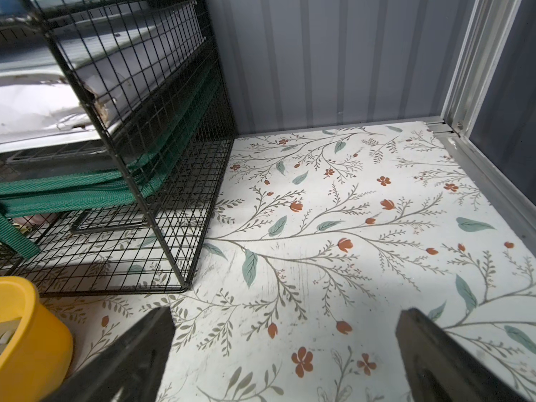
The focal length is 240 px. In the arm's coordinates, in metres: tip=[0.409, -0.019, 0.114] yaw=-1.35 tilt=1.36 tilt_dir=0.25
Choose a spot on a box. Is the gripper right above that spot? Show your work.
Box: pixel (39, 329)
Where the gripper would land: (306, 398)
Offset right in the picture: about -0.183 m
Offset up in the picture: about 0.027 m
Picture right, in the arm's axes = (cos(yaw), sin(yaw)) = (cos(-1.35), sin(-1.35)) = (0.219, -0.976)
Picture up, in the arm's axes = (-sin(yaw), cos(yaw)) = (0.976, 0.219)
Move = offset right * picture right + offset up * picture up = -0.183 * (0.219, -0.976) + 0.027 * (0.976, 0.219) = (-0.014, 0.185) m
New position = tip + move = (0.409, -0.019) + (-0.014, 0.185) = (0.395, 0.166) m
Distance to move = sqrt((-0.014)^2 + 0.185^2) = 0.186 m
Lined up (within 0.02 m)? 0.186 >= 0.02, so no
